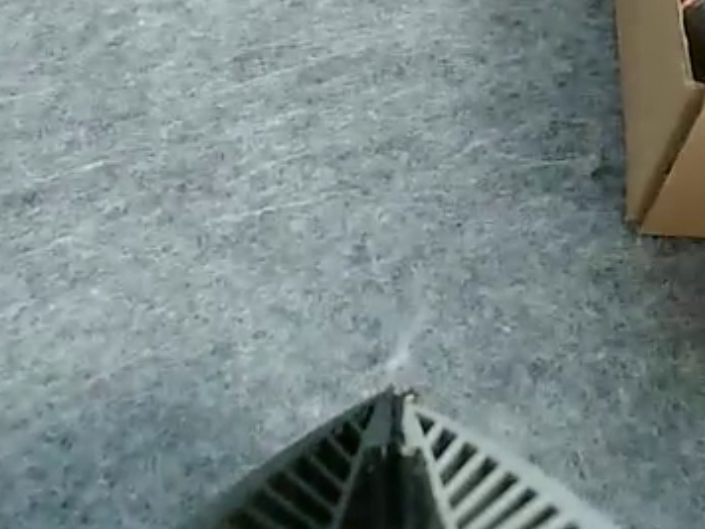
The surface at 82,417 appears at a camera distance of 18.5 centimetres.
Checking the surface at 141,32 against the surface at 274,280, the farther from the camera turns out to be the surface at 141,32.
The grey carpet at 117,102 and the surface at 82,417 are 7.7 centimetres apart.
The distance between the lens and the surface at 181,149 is 21.3 centimetres.
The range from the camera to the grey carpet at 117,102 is 22.0 centimetres.
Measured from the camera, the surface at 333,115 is 21.4 centimetres away.
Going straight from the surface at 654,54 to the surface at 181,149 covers 10.8 centimetres.
